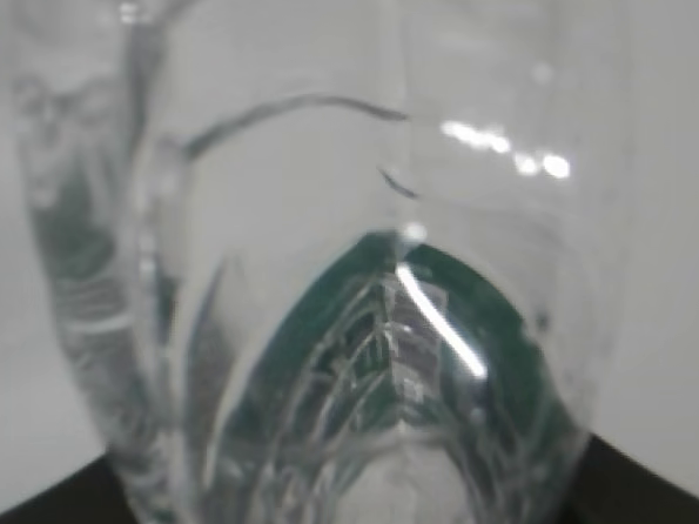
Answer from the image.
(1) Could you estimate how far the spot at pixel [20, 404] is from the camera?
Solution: about 278 millimetres
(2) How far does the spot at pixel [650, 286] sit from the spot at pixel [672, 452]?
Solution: about 91 millimetres
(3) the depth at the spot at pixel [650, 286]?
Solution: about 334 millimetres
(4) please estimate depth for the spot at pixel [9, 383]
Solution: about 271 millimetres
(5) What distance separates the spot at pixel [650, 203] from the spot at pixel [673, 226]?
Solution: about 18 millimetres
